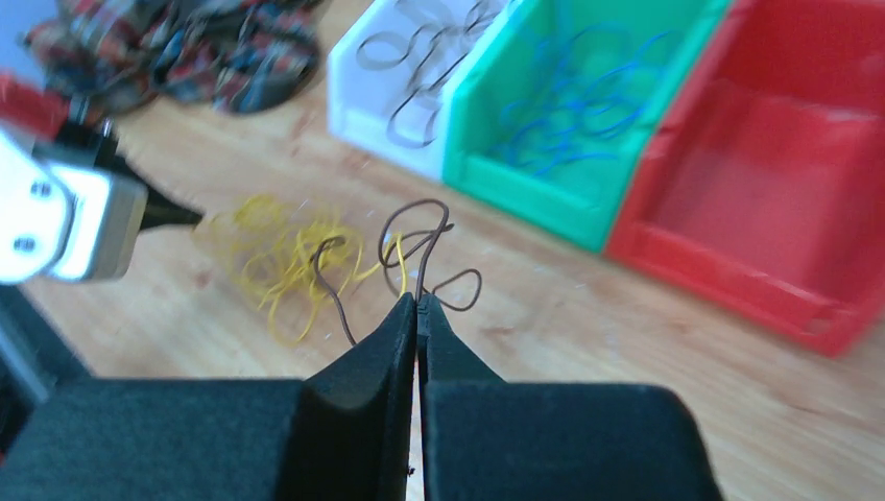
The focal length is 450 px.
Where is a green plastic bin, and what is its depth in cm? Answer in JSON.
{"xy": [567, 200], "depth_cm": 26.9}
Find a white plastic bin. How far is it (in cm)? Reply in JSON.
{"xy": [369, 89], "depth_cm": 38.0}
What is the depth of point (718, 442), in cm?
23.6
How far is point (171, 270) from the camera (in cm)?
40.5
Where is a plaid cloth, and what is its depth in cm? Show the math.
Position in the image: (225, 52)
Edges: (38, 60), (317, 60)
Span in the image = 317 - 38 = 279 px
Real span ≈ 29.8 cm
Distance = focal length × real span / span in the image = 450 × 29.8 / 279 = 48.1 cm
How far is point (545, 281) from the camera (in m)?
0.301
